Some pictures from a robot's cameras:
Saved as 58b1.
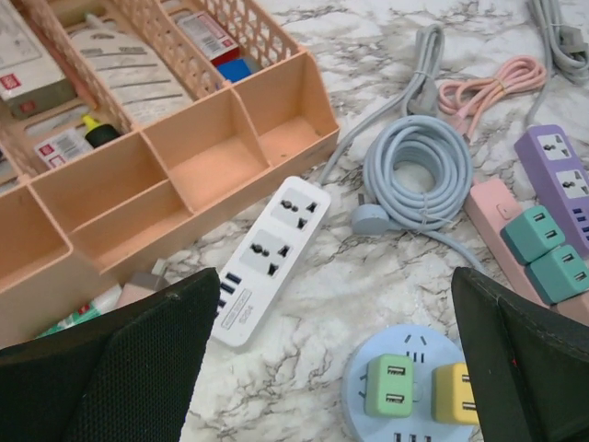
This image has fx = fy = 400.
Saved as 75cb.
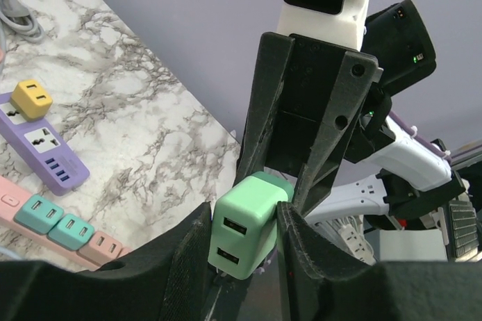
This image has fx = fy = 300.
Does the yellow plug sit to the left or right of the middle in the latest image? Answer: Left
